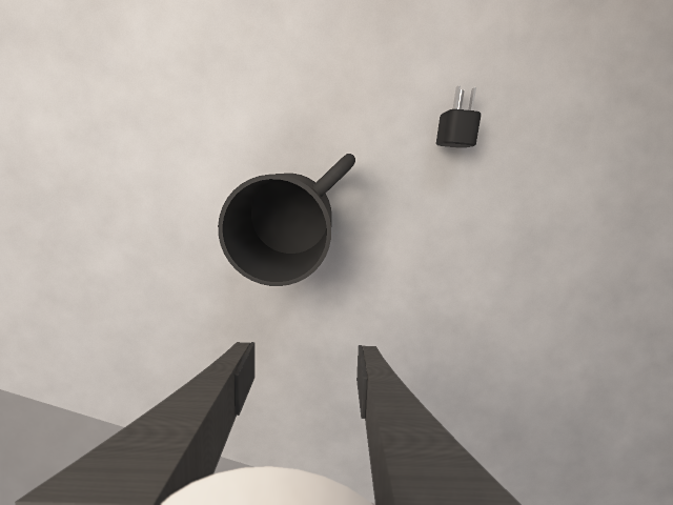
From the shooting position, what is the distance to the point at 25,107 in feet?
1.024

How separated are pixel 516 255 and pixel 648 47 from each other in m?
0.199

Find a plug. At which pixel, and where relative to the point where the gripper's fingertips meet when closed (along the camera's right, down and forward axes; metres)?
(459,123), offset (0.109, -0.150, 0.118)

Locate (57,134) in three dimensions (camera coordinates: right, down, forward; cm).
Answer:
(-24.1, -10.2, 31.7)

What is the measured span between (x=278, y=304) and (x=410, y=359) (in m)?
0.143

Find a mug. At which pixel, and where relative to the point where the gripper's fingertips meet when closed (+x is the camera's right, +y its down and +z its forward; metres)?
(280, 225), offset (-0.037, -0.074, 0.165)

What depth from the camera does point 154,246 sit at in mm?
339

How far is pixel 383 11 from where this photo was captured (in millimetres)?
299

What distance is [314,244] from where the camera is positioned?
0.336 m

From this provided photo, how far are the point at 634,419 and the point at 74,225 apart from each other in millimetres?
588

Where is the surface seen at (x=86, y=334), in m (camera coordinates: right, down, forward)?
(-0.243, 0.079, 0.358)

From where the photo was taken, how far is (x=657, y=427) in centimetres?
38.7

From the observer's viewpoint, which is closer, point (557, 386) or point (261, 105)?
point (261, 105)

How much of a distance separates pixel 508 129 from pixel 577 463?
36.0cm

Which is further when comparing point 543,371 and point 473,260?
point 543,371

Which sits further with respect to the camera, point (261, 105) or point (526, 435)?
point (526, 435)

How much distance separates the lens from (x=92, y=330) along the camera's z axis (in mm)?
357

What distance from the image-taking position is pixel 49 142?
31.9 centimetres

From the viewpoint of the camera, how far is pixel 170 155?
1.056 ft
